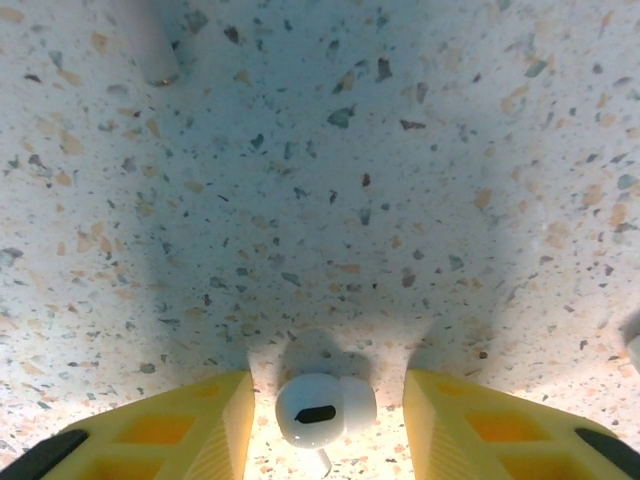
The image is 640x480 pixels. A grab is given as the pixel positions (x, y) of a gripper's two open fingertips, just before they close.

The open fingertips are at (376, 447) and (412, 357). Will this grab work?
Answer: No

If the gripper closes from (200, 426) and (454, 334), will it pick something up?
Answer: Yes

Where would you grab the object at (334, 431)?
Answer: [[275, 457], [388, 319]]

